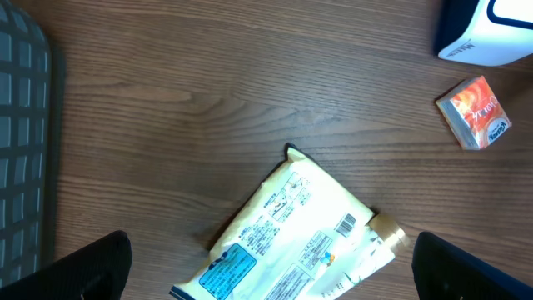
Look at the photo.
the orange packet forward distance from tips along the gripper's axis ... 23.0 centimetres
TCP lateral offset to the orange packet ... right 25.0 centimetres
